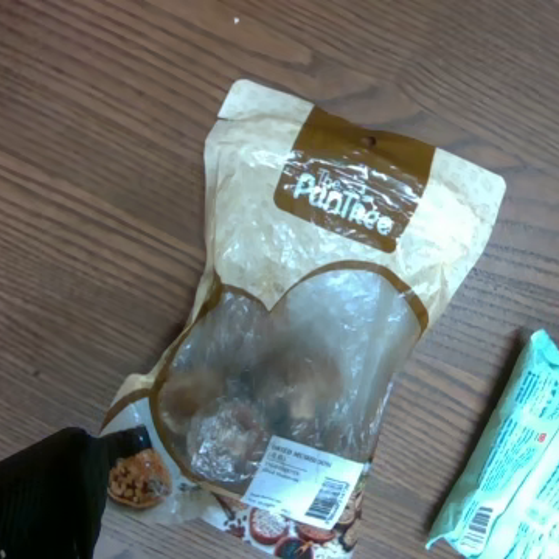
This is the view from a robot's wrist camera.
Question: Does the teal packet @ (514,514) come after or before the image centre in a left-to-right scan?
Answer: After.

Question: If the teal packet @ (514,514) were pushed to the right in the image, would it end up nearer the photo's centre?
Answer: No.

